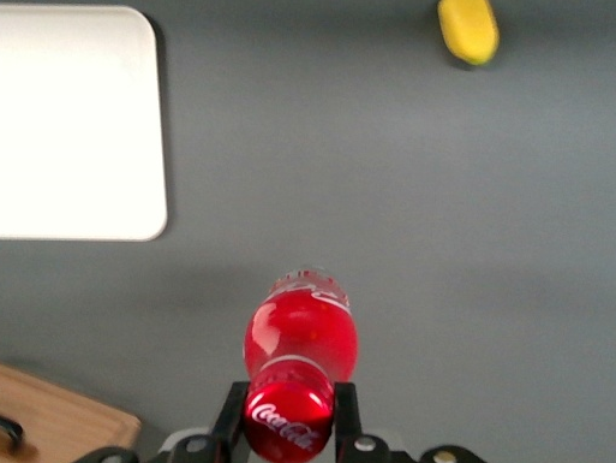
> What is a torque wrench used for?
It is used to tighten bolts or nuts to a set torque.
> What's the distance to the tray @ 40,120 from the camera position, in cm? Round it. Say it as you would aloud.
Fifty-five centimetres.
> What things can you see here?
There is a red bottle, a black gripper, a white rectangular tray-like object, a small yellow object and part of a wooden item with a black handle.
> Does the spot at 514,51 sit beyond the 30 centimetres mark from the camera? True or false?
True.
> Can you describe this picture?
A robot gripper is at a red Coca-Cola bottle above a grey surface, with a white tray-like object, a yellow object and a wooden item around it.
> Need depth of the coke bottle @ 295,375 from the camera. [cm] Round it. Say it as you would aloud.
Fourteen centimetres.
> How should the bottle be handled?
Grip it firmly without squeezing too hard.
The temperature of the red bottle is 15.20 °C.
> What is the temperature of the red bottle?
The red bottle is at 15.20 °C.
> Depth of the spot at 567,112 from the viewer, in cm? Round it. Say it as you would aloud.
Fifty-four centimetres.
